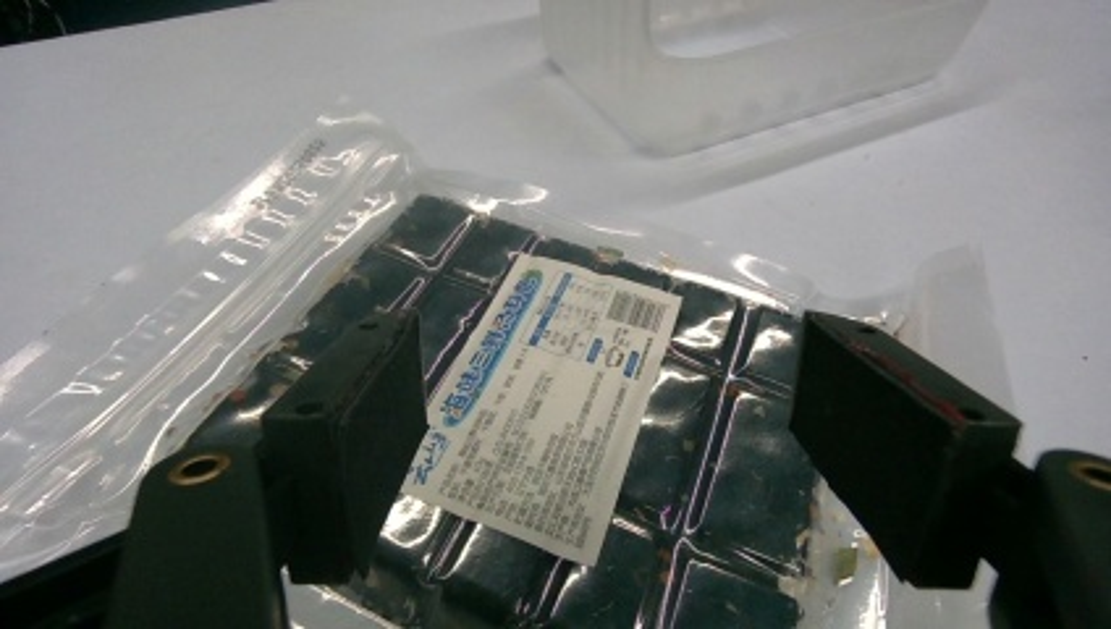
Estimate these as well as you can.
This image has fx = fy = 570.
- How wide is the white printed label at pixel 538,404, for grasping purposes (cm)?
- 6cm
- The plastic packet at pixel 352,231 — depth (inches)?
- 9in
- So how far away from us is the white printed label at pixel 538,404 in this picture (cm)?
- 17cm
